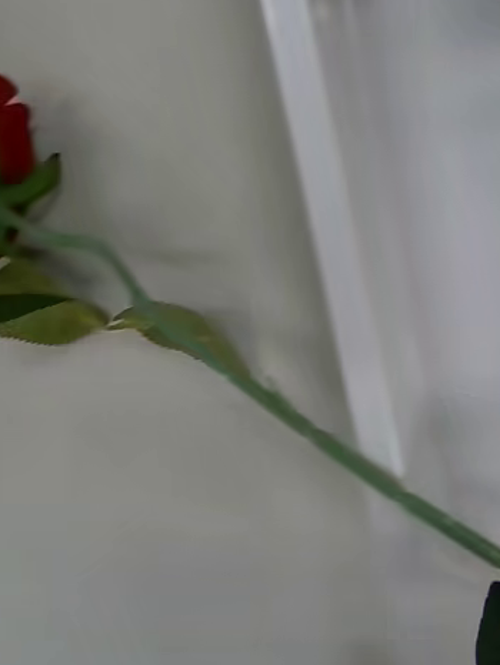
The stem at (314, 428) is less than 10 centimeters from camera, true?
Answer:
No
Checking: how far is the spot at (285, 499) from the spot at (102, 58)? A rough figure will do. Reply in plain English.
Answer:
A string stretched from the spot at (285, 499) to the spot at (102, 58) would measure 19 centimeters.
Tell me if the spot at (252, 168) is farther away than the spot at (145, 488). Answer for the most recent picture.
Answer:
No
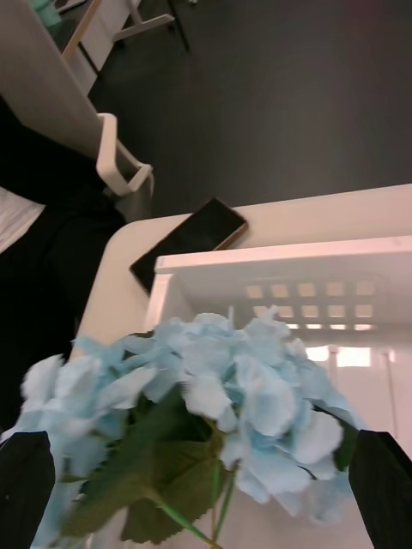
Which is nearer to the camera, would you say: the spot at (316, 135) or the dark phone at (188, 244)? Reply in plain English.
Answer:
Of the spot at (316, 135) and the dark phone at (188, 244), the shallower in depth is the dark phone at (188, 244).
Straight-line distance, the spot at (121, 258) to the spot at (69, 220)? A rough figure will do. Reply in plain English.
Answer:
A string stretched from the spot at (121, 258) to the spot at (69, 220) would measure 33 centimeters.
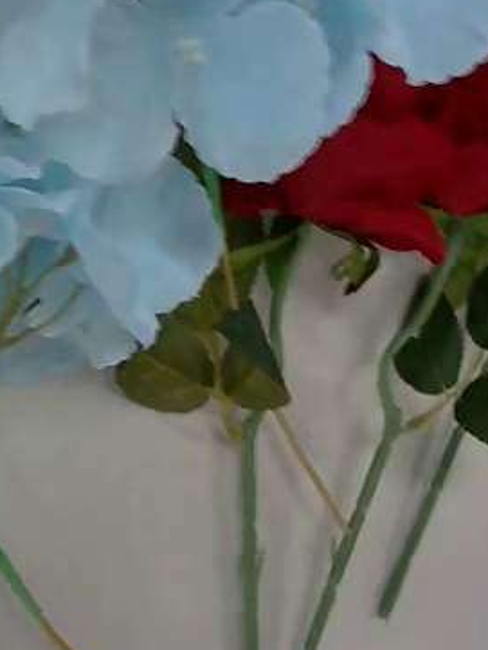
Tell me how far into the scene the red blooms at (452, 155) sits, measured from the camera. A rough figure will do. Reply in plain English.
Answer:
The z-distance from the camera to the red blooms at (452, 155) is 22 centimeters.
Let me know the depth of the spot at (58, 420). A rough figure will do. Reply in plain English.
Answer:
The distance from the camera to the spot at (58, 420) comes out to 23 centimeters.
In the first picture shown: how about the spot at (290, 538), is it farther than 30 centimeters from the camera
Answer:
No
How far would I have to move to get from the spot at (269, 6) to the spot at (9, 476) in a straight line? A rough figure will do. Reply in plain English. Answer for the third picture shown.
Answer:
Taking depth into account, the spot at (269, 6) and the spot at (9, 476) are 17 centimeters apart.
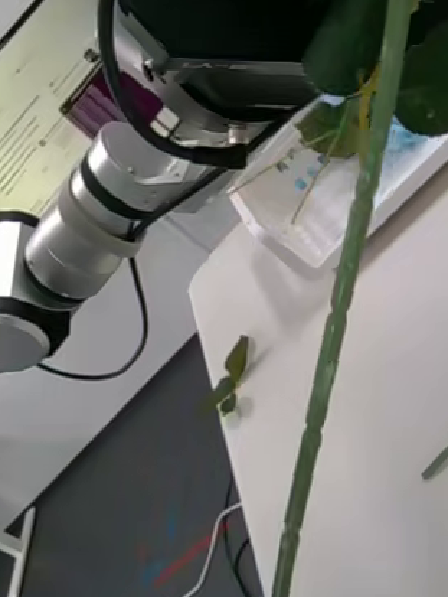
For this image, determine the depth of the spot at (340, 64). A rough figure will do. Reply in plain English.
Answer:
The photo places the spot at (340, 64) at a depth of 15 centimeters.
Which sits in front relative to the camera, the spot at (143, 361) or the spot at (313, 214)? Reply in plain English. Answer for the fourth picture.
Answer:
Weighing the spot at (143, 361) against the spot at (313, 214) for camera distance, the nearer is the spot at (313, 214).
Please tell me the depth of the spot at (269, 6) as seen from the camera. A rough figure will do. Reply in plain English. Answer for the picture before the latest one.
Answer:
The camera sees the spot at (269, 6) at a depth of 14 centimeters.
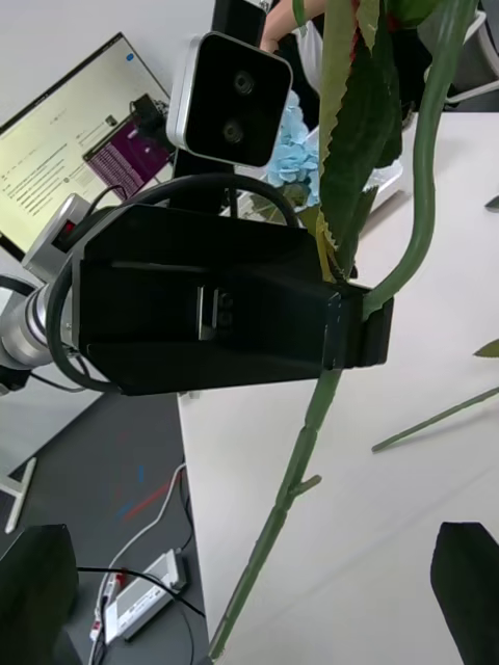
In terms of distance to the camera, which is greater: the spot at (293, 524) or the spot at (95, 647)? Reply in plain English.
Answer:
Ranking the spot at (293, 524) and the spot at (95, 647) by depth, the farther comes out as the spot at (95, 647).
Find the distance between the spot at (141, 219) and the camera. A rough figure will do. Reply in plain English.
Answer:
The photo places the spot at (141, 219) at a depth of 13 centimeters.
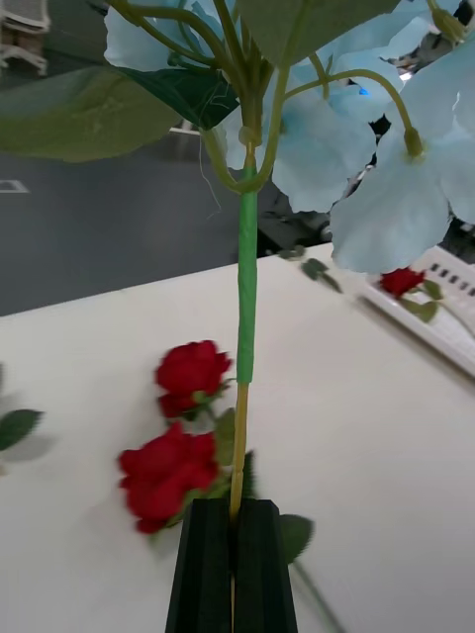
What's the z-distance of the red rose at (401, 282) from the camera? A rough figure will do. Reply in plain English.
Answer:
The photo places the red rose at (401, 282) at a depth of 80 centimeters.
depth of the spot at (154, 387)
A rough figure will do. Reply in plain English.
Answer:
The camera sees the spot at (154, 387) at a depth of 44 centimeters.
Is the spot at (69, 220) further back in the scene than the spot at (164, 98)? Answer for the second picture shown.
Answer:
No
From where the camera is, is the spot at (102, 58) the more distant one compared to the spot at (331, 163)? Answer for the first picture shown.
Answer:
Yes
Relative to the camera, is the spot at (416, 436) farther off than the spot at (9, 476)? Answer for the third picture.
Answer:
Yes
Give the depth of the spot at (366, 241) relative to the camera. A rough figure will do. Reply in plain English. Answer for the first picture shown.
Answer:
From the lens, the spot at (366, 241) is about 20 centimeters away.
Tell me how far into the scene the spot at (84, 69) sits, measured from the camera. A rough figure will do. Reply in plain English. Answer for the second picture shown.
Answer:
The range from the camera to the spot at (84, 69) is 265 centimeters.
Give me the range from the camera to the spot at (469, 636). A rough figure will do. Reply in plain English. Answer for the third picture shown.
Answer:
Looking through the camera, the spot at (469, 636) is about 38 centimeters away.
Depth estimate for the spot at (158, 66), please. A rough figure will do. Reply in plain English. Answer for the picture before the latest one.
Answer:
The camera is separated from the spot at (158, 66) by 214 centimeters.
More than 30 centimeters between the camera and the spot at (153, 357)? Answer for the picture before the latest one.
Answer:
No
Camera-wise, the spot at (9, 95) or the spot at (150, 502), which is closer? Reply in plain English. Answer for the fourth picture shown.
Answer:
Of the spot at (9, 95) and the spot at (150, 502), the lower depth value goes to the spot at (9, 95).
